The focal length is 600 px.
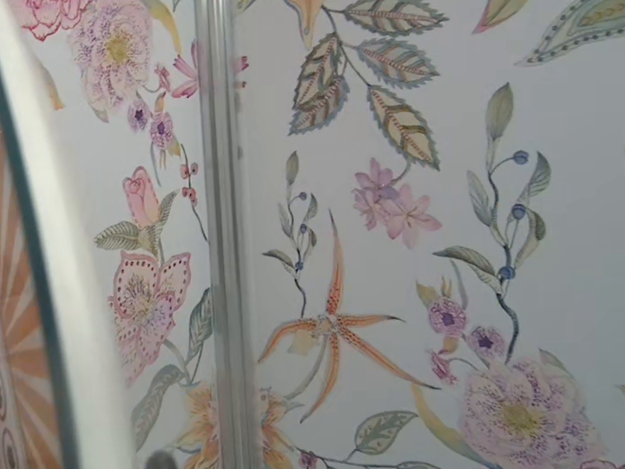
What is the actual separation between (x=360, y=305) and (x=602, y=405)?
8.82 inches

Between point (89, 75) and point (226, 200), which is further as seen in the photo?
point (226, 200)

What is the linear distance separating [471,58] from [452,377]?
0.306 meters

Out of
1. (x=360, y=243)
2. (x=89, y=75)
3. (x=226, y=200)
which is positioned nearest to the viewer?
(x=89, y=75)

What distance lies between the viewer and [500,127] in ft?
2.106

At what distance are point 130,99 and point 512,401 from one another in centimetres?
48.2

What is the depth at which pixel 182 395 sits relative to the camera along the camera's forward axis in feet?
2.603

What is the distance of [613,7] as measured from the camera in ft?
1.908

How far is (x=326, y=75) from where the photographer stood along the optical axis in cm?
71.0

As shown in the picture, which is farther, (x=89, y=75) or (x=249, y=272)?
(x=249, y=272)

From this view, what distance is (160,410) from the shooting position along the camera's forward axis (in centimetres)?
75.9

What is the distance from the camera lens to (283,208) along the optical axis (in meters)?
0.775

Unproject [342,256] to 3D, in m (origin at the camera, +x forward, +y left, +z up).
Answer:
(0.750, -0.026, -0.020)

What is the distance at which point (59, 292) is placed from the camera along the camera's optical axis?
2.48 inches

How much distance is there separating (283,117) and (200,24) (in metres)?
0.154

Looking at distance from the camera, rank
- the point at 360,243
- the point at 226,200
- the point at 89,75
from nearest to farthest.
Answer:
1. the point at 89,75
2. the point at 360,243
3. the point at 226,200

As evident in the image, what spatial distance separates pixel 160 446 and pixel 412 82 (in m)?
0.497

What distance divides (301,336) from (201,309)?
12.9 cm

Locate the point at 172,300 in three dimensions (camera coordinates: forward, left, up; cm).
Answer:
(75.8, 17.6, -7.8)

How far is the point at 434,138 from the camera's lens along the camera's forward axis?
67.2 cm

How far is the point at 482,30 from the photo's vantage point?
628 millimetres

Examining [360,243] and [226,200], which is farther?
[226,200]

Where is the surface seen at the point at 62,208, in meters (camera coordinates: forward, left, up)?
(0.063, 0.028, 0.002)
